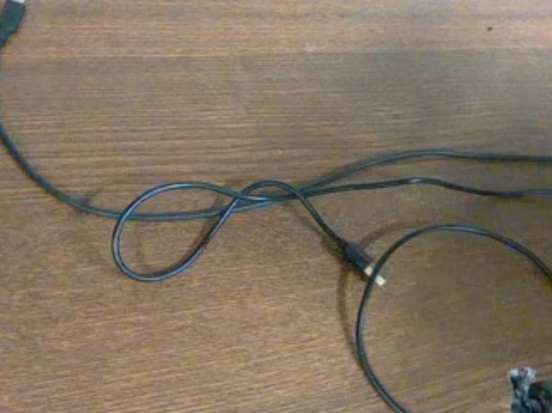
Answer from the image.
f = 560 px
How far into the scene is the spot at x=354, y=256, counting from the camera (mm)?
312
distance camera the spot at x=467, y=395
Use mm.
292
Guess how far the spot at x=199, y=337 is from the lens. Use mm.
279
In the actual world, the spot at x=199, y=337 is how far from the spot at x=182, y=292 (mm)?
25
How far off is the spot at x=182, y=292 from whoever took this picture (mm)?
289
dist the spot at x=467, y=395 to the spot at x=274, y=326 (mm)?
108
